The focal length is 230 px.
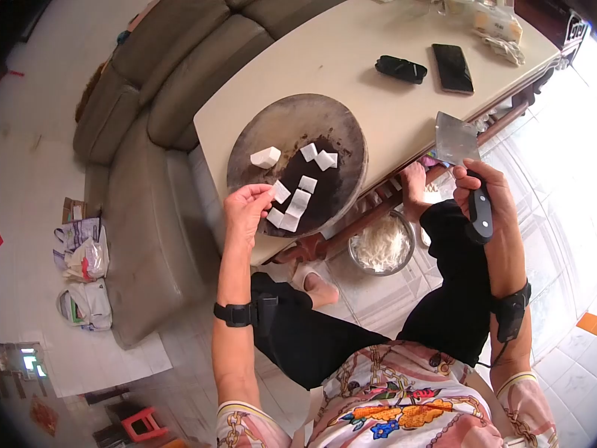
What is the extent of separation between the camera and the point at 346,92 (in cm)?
44.1

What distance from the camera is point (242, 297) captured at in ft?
1.106

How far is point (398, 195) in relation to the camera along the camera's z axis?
696mm

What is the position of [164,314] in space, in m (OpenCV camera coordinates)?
(-0.564, 0.367, 0.782)

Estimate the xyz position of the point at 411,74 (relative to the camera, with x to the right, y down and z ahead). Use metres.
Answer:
(0.232, -0.321, 0.366)

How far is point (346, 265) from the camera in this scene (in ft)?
2.875

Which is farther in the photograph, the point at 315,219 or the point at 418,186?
the point at 418,186

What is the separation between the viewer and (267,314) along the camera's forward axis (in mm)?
344

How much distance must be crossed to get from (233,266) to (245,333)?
0.109 metres

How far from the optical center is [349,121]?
1.285ft

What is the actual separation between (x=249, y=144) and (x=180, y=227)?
686mm

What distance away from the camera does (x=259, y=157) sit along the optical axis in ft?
1.414

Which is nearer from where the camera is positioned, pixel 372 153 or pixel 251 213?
pixel 251 213

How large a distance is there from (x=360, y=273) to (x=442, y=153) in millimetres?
656

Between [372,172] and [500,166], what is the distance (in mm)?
690

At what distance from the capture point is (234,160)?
51.2 centimetres

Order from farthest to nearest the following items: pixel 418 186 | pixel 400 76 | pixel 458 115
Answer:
pixel 418 186
pixel 400 76
pixel 458 115

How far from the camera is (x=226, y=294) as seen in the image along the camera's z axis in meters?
0.326

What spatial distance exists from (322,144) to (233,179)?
8.61 inches

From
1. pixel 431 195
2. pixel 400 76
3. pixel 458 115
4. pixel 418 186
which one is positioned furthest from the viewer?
pixel 431 195

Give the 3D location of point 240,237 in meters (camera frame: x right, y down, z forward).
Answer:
(-0.086, 0.020, 0.333)

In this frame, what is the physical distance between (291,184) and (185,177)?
1.134 meters

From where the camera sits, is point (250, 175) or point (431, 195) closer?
point (250, 175)
